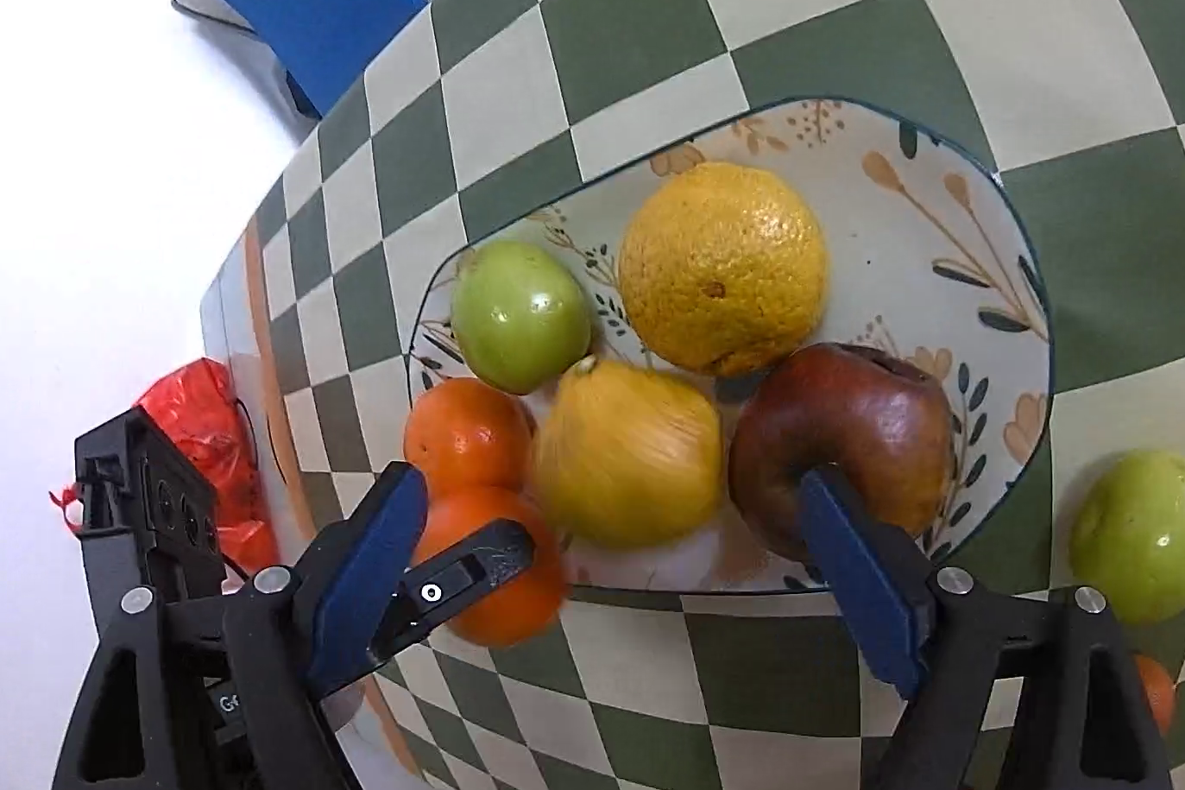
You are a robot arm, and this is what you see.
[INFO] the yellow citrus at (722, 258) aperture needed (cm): 5.5
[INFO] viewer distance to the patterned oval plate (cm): 13.9
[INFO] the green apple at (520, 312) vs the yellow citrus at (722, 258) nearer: yellow citrus
